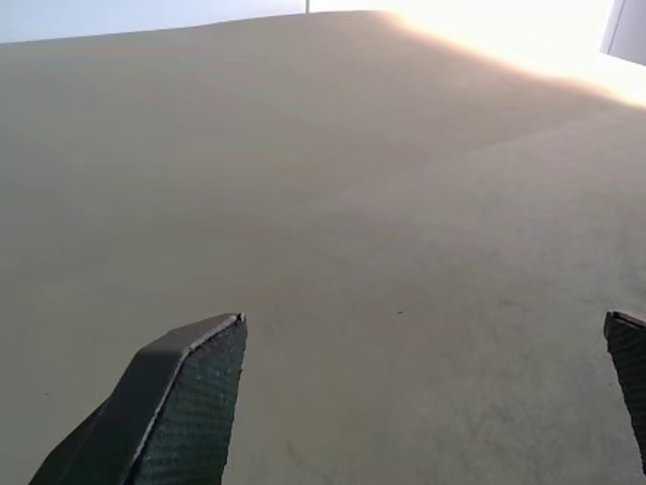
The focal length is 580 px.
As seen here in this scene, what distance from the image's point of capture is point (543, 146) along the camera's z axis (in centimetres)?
39.1

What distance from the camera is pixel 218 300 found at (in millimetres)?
216

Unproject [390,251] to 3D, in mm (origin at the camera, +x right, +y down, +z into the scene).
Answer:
(30, 4, 256)

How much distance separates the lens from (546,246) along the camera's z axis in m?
0.269

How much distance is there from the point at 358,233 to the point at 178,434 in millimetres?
200

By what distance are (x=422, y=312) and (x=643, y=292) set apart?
0.105 metres

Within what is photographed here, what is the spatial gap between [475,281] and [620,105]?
35.3 cm

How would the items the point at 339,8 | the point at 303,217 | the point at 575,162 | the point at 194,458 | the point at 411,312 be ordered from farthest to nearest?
the point at 339,8 > the point at 575,162 > the point at 303,217 > the point at 411,312 > the point at 194,458

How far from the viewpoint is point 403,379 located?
0.618ft

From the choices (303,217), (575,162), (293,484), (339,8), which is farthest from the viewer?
(339,8)

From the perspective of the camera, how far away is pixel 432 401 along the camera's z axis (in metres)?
0.180

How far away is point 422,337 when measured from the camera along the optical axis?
0.678 ft

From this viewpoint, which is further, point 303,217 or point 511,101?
point 511,101

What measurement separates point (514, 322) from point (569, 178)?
16.5 cm

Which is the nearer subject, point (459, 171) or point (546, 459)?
point (546, 459)

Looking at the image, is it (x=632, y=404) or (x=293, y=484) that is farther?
(x=293, y=484)

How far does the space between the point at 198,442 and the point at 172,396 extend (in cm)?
1.1

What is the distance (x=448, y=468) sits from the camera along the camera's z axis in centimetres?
15.9

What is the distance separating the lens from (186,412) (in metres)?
0.075

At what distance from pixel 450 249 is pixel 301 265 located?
7.1cm

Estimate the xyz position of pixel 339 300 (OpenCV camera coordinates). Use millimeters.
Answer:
(7, 23, 221)

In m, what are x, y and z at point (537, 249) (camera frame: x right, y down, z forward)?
(0.102, 0.003, 0.267)

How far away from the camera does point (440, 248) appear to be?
0.859 feet
